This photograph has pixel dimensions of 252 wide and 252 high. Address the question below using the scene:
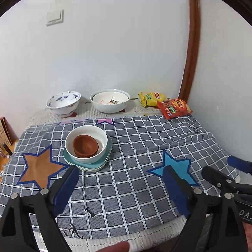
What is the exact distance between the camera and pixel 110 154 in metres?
0.37

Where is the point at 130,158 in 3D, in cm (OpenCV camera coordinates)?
(1.6, 10.0, 36.3)

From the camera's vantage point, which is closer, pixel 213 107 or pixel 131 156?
pixel 131 156

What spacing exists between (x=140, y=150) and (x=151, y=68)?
51.7 cm

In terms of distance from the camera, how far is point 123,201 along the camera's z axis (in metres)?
0.25

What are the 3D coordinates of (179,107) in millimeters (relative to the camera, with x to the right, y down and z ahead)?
(277, -99, 571)

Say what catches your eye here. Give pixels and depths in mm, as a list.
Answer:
- small brown bowl [85, 145]: 332 mm
- blue-patterned bowl [63, 102]: 577 mm
- white bowl [92, 158]: 278 mm

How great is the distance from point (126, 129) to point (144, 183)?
240mm

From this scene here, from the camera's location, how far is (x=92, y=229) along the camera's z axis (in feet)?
0.61

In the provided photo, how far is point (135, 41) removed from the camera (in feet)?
1.73

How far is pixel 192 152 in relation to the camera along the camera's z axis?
0.40 meters

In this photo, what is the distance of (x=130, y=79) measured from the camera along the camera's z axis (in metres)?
0.66

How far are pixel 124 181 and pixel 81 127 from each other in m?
0.21

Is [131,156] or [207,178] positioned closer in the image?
[207,178]

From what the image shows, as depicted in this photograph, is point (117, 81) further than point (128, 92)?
No

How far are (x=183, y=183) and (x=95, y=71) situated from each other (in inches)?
24.99

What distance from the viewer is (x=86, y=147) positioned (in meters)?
0.33

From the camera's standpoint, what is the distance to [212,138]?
46.5 cm
